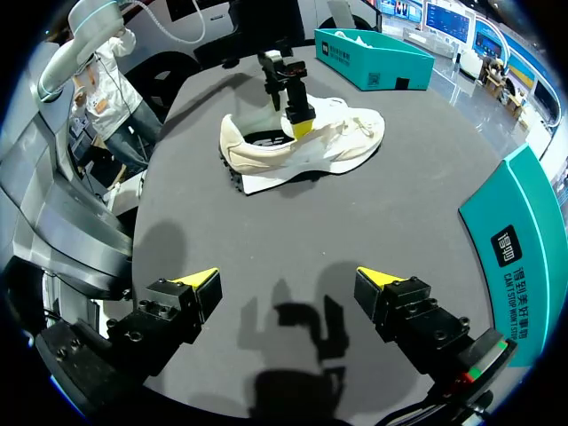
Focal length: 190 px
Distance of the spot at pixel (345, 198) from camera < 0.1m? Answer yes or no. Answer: No.
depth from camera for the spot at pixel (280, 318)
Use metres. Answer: 0.206m or so.
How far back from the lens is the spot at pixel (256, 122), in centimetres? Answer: It's roughly 27.6cm from the lens.
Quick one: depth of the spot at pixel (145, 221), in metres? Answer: Roughly 0.307m from the viewpoint.
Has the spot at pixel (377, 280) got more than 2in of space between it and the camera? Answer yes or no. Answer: Yes.
